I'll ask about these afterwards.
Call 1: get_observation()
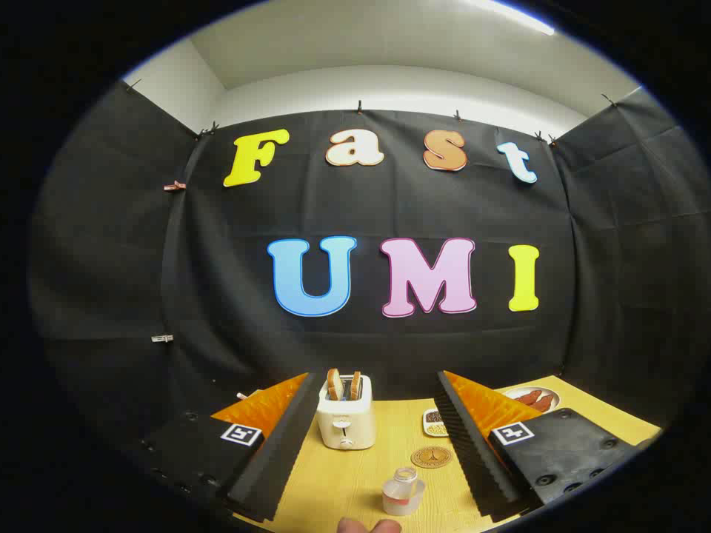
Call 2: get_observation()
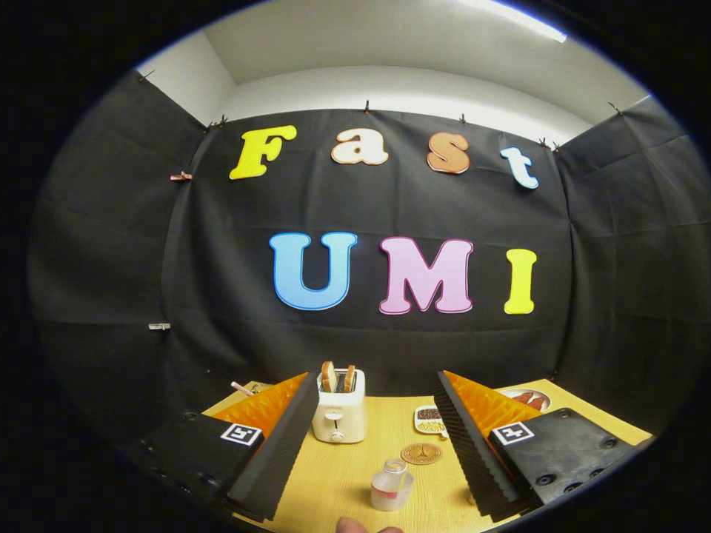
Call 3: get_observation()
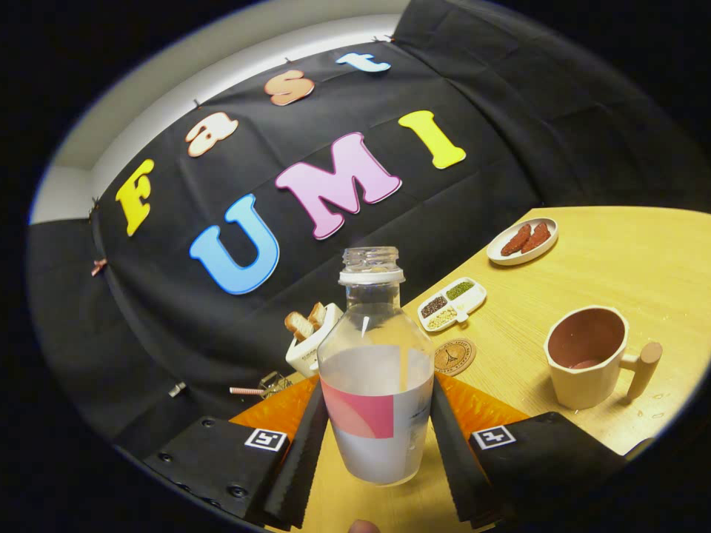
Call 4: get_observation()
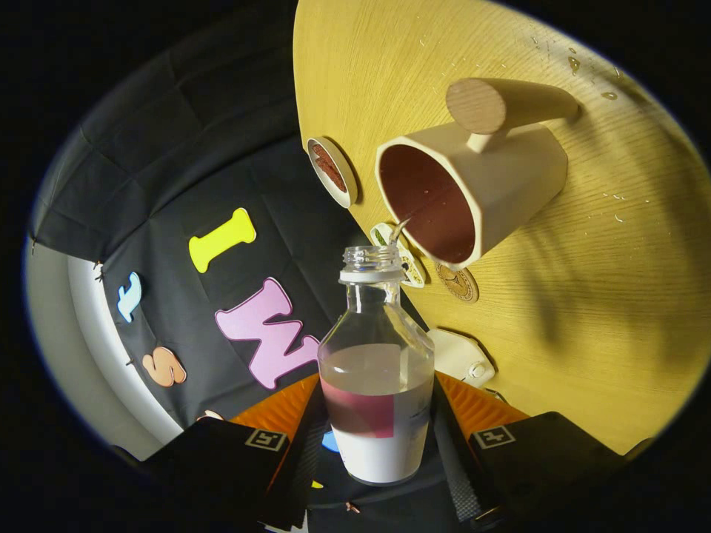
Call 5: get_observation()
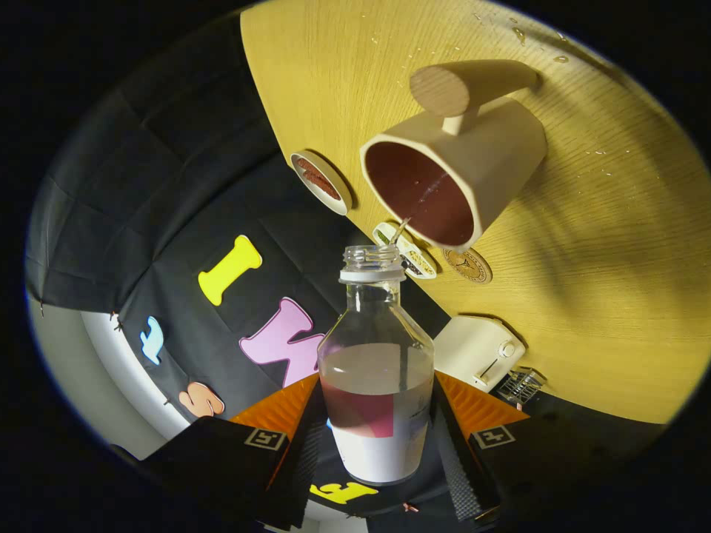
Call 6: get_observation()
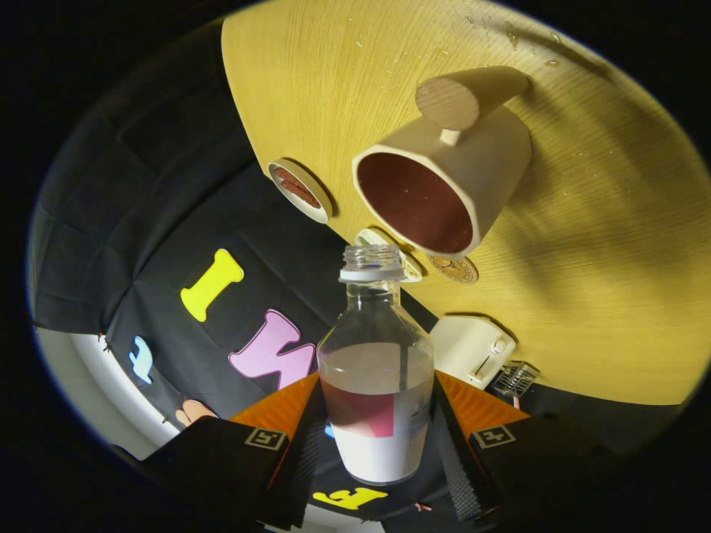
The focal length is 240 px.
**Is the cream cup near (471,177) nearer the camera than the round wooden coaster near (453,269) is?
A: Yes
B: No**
A

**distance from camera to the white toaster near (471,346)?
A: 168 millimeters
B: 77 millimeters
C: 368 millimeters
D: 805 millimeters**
C

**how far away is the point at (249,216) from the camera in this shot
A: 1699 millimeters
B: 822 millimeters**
B

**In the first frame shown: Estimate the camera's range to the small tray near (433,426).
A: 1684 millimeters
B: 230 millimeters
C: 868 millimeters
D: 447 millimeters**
D

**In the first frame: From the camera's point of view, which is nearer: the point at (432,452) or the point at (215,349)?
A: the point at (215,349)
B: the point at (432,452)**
B

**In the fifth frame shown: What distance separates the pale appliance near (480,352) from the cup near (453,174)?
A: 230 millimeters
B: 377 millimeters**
B

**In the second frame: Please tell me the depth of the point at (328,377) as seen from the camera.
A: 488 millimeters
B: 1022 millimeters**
A

